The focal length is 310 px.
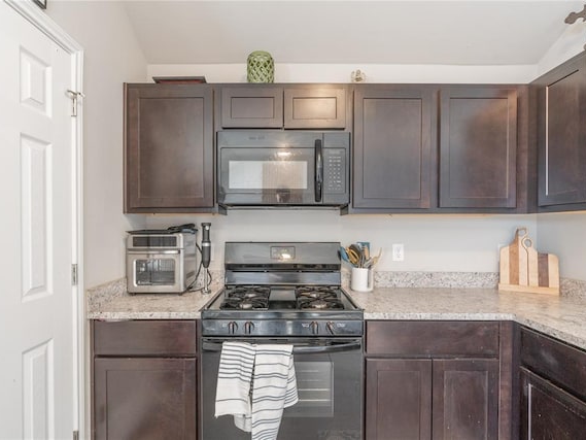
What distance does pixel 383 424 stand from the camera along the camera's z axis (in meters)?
1.52

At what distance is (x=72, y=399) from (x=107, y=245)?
0.73m

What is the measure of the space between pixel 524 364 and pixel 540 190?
98 cm

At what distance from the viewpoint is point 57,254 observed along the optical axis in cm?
129

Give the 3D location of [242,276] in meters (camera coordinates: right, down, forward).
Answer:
(-0.35, 0.39, 2.11)

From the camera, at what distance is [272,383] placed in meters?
1.41

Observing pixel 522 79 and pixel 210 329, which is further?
pixel 522 79

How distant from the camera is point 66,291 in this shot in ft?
4.45

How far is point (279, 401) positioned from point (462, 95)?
1936 millimetres

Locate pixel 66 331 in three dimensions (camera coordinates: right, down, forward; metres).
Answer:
(-1.01, 0.50, 1.36)

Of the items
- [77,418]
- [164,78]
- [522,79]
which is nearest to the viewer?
[77,418]

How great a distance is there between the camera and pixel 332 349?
1505mm

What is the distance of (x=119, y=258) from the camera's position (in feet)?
5.84

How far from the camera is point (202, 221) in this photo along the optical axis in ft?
7.18

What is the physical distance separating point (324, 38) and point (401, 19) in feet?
1.53

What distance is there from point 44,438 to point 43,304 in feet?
1.82

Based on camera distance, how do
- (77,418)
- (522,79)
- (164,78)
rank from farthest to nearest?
(522,79)
(164,78)
(77,418)

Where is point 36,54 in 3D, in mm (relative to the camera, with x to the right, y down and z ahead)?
(-999, -646, 1183)

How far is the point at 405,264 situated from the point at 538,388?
97 cm

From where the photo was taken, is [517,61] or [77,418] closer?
[77,418]

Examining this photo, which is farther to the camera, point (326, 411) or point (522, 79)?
point (522, 79)

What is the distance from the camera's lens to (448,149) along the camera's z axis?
6.10 ft

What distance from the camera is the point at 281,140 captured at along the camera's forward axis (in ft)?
5.93
